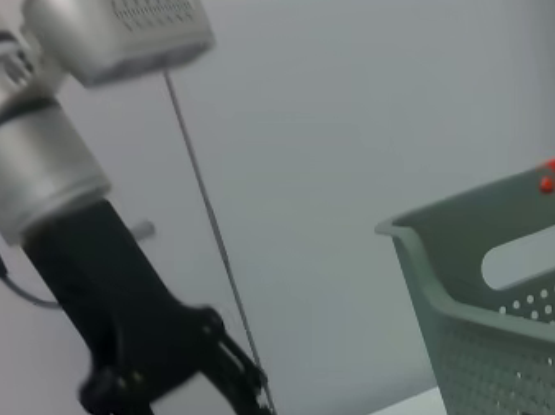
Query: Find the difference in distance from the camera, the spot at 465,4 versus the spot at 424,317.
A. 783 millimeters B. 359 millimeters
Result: B.
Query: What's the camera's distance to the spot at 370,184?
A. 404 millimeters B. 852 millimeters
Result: B.
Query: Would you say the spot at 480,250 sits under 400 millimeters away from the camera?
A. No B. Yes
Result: A.
